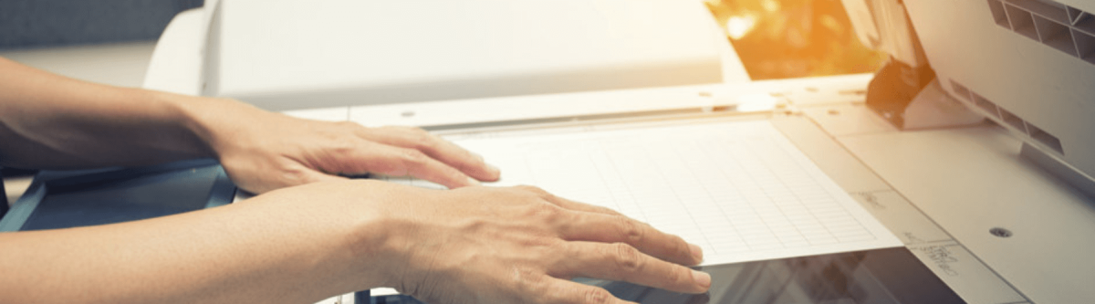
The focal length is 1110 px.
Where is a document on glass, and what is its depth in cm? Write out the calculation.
Position in the image: (692, 186)
Edge pixels: (451, 138), (898, 243)
Apparent size = √((898 - 451)² + (243 - 138)²) = 459 px
Actual size ≈ 25.0 cm
Depth = focal length × actual size / apparent size = 1110 × 25.0 / 459 = 60.5 cm
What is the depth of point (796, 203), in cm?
58.3
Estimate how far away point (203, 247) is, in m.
0.449
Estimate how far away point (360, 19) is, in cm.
72.5
